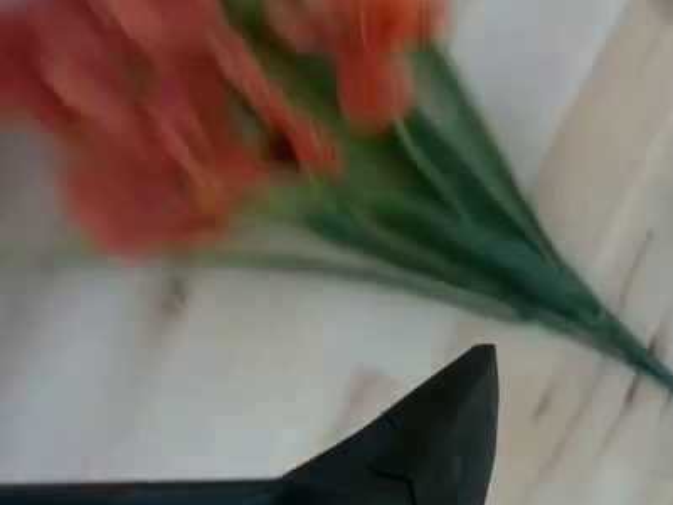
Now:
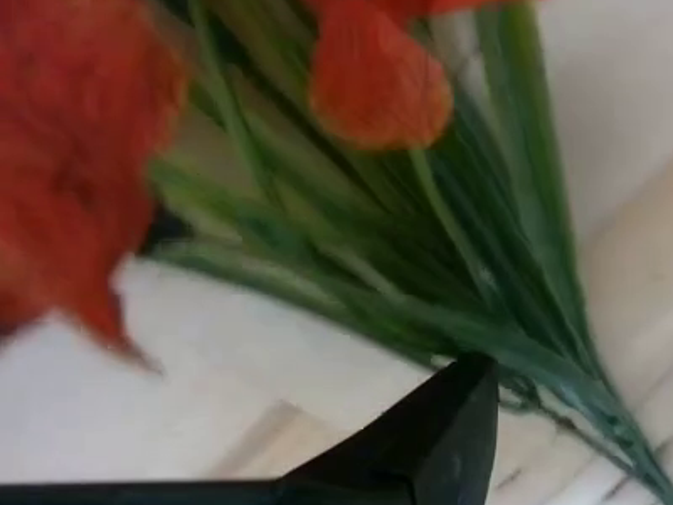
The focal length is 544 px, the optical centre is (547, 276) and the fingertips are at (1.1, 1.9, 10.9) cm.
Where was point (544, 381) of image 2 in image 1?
[540, 302]
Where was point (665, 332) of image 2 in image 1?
[613, 244]
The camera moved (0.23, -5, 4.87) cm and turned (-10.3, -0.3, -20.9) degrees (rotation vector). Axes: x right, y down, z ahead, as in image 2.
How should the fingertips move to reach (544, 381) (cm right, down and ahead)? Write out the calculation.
Match in image 1: (540, 302)
Lens distortion: small
Corrected for the turn = (540, 302) rotated by (10.3, 0.3, 20.9) degrees = (552, 202)
Disparity in y = 202 - 381 = -179 px
Pixels from centre = 202 - 276 = -74 px
Depth = (focal length * move down - pixels from centre * move ahead) / disparity = (544 * (-5) - (-74) * 4.87) / (-179) = (-2720 - (-360.38)) / (-179) = -2359.62 / (-179) = 13.2 cm
Right of the camera = (x - centre x) * depth / focal length = (544 - 547) * 13.2 / 544 = -0.1 cm
Down from the camera = (y - centre y) * depth / focal length = (381 - 276) * 13.2 / 544 = 2.5 cm
From the fingertips = (right, down, depth) - fingertips = (-0.1, 2.5, 13.2) - (1.1, 1.9, 10.9) = (-1.2, 0.6, 2.3) cm
Is that point where the fingertips would close? no
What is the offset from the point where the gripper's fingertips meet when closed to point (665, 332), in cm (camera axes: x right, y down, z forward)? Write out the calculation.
Match in image 1: (613, 244)
Lens distortion: small
Corrected for the turn = (613, 244) rotated by (10.3, 0.3, 20.9) degrees = (643, 173)
Disparity in y = 173 - 332 = -159 px
Pixels from centre = 173 - 276 = -103 px
Depth = (focal length * move down - pixels from centre * move ahead) / disparity = (544 * (-5) - (-103) * 4.87) / (-159) = (-2720 - (-501.61)) / (-159) = -2218.39 / (-159) = 14.0 cm
Right of the camera = (x - centre x) * depth / focal length = (665 - 547) * 14.0 / 544 = 3.0 cm
Down from the camera = (y - centre y) * depth / focal length = (332 - 276) * 14.0 / 544 = 1.4 cm
From the fingertips = (right, down, depth) - fingertips = (3.0, 1.4, 14.0) - (1.1, 1.9, 10.9) = (1.9, -0.5, 3.1) cm
Is that point where the fingertips would close? no
